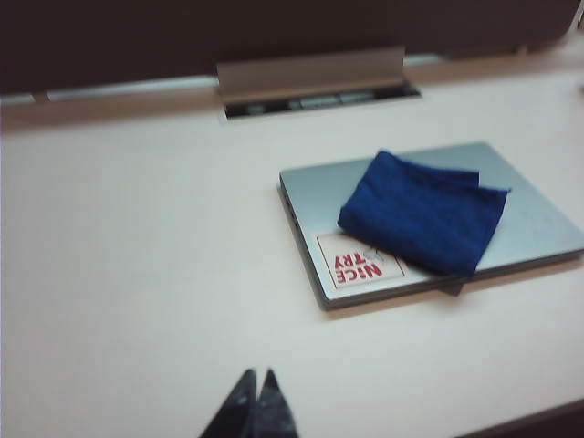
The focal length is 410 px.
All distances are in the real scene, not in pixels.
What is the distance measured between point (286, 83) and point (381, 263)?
0.476 meters

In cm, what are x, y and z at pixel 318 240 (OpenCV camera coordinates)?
(2.2, 2.3, 47.1)

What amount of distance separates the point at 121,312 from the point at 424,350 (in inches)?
11.84

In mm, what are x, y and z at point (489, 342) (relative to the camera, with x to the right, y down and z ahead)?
(183, 118, 401)

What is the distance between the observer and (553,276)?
464 millimetres

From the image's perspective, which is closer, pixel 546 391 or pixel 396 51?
pixel 546 391

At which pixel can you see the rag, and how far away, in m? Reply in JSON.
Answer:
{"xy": [422, 212], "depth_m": 0.487}

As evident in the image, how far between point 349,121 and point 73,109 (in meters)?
0.481

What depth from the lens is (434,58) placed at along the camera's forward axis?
921 mm

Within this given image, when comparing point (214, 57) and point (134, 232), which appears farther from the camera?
point (214, 57)

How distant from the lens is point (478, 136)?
683 millimetres

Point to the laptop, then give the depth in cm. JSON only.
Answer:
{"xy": [538, 213], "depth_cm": 51.2}

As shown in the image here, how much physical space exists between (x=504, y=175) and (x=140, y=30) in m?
0.614

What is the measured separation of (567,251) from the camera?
0.468 meters

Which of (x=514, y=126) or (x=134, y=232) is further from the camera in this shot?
(x=514, y=126)

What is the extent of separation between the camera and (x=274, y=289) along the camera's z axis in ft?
1.457

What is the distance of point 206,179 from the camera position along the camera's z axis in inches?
23.12

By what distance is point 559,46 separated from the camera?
99.4 cm

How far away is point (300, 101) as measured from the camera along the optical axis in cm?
76.8
